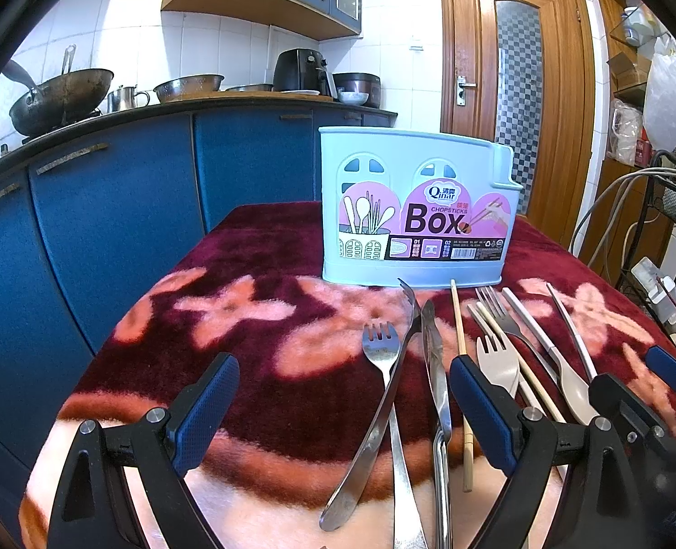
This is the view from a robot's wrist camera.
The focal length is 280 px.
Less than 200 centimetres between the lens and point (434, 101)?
yes
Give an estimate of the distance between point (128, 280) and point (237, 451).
53.1 centimetres
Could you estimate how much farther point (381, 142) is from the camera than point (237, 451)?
8.8 centimetres
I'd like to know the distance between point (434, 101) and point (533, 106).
56.2 centimetres
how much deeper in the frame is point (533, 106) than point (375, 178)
78.2 centimetres
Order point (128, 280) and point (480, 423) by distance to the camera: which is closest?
point (480, 423)
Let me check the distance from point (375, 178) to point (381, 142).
2.9 centimetres
